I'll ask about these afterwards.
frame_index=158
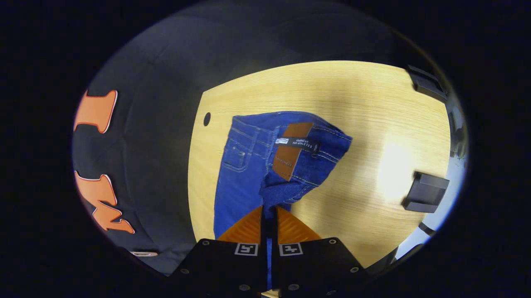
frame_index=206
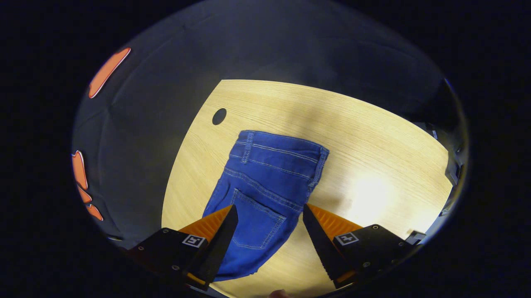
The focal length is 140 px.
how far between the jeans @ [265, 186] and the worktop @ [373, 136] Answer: 20.5 cm
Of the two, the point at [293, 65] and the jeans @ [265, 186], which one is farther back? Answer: the point at [293, 65]
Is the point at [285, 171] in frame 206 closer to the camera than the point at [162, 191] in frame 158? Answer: yep
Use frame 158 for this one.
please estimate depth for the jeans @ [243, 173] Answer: 28.0 cm
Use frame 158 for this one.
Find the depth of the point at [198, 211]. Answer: 47.6 cm
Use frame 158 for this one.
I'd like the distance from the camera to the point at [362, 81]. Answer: 13.7 cm
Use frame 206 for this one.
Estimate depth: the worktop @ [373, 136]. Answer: 16.1 cm
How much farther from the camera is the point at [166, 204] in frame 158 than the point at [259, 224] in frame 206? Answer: 24.9 cm
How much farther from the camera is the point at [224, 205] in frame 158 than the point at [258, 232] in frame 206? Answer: 13.6 cm
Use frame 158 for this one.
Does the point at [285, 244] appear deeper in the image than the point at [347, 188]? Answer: nope
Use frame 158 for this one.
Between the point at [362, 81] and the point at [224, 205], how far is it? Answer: 43.7 cm
